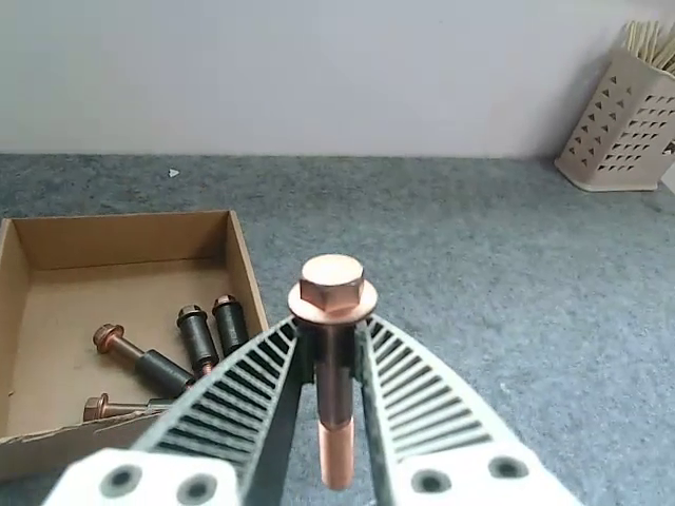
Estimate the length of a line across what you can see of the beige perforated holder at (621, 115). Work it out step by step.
True size: about 15.6 cm
Edges: (598, 190), (665, 72)
Size in the image = sqrt((665 - 598)^2 + (190 - 72)^2) = 136 px
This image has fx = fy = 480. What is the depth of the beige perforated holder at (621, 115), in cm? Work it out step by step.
Depth = focal length * true size / size in the image = 480 * 15.6 / 136 = 55.1 cm
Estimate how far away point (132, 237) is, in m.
0.348
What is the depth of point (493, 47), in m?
0.500
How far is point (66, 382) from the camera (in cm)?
28.9
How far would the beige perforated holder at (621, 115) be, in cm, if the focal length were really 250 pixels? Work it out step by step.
Depth = focal length * true size / size in the image = 250 * 15.6 / 136 = 28.7 cm
